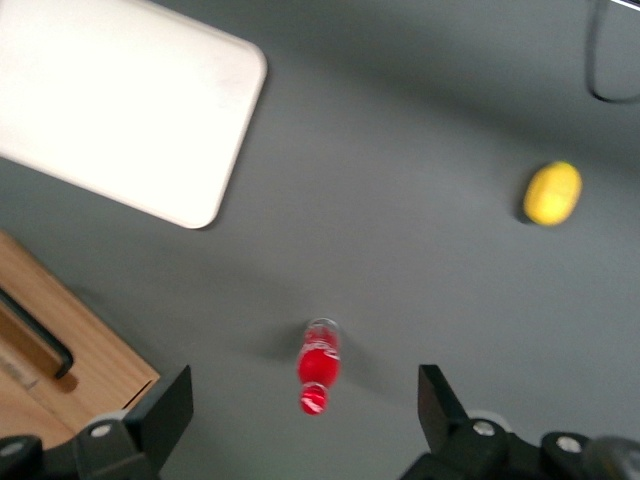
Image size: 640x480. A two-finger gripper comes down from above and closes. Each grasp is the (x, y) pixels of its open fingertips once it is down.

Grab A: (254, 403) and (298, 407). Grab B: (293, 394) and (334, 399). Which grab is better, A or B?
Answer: B

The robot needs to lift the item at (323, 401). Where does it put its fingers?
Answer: [[292, 387], [336, 391]]

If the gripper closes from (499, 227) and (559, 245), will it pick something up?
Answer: No

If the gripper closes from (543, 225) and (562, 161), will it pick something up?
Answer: Yes

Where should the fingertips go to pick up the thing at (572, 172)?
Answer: [[518, 186], [577, 199]]

